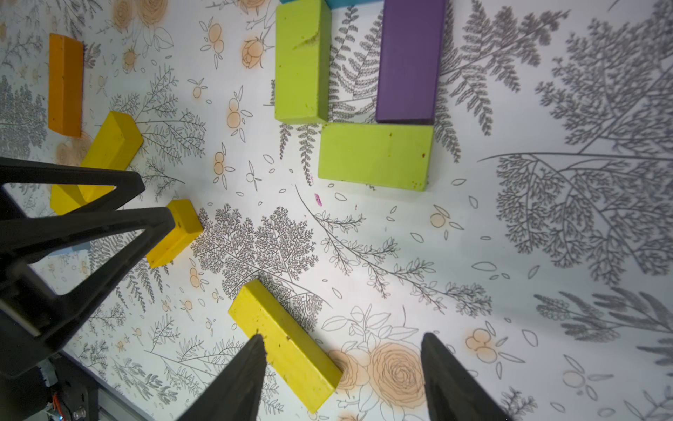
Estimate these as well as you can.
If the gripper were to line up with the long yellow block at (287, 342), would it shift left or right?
Left.
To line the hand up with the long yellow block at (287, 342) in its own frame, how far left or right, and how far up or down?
Left by 3.5 cm, then down by 5.4 cm.
